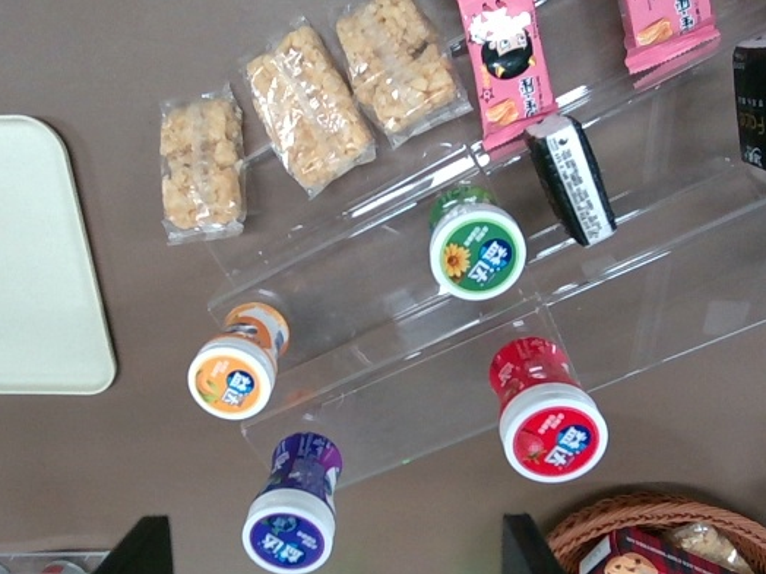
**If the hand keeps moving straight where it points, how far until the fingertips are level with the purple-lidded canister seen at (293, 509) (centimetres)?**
16.7cm

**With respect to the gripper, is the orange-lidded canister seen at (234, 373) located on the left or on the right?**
Left

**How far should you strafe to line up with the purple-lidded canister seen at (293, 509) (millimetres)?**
Left 41mm

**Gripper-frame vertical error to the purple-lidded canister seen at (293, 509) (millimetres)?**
Down 76mm

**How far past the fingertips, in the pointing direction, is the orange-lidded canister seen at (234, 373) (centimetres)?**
21.1cm

